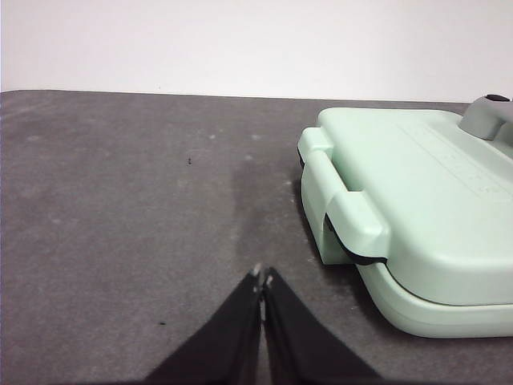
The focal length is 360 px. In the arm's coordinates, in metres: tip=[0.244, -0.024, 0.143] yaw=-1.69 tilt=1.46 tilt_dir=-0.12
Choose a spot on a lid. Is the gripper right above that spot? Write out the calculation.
Lid: at (437, 180)
Spot straight below the gripper: below the picture
Gap right in the picture ~ 0.127 m
Gap up in the picture ~ 0.144 m
Picture right, in the arm's axes = (cos(yaw), sin(yaw)) = (cos(-1.69), sin(-1.69)) = (-0.119, -0.993)
Picture up, in the arm's axes = (-sin(yaw), cos(yaw)) = (0.993, -0.119)
Move = gap right * picture right + gap up * picture up = 0.127 * (-0.119, -0.993) + 0.144 * (0.993, -0.119) = (0.128, -0.143) m
New position = tip + move = (0.244, -0.024) + (0.128, -0.143) = (0.372, -0.167) m
Distance to move = sqrt(0.128**2 + (-0.143)**2) = 0.192 m
Lined up (within 0.02 m)? 0.192 >= 0.02, so no
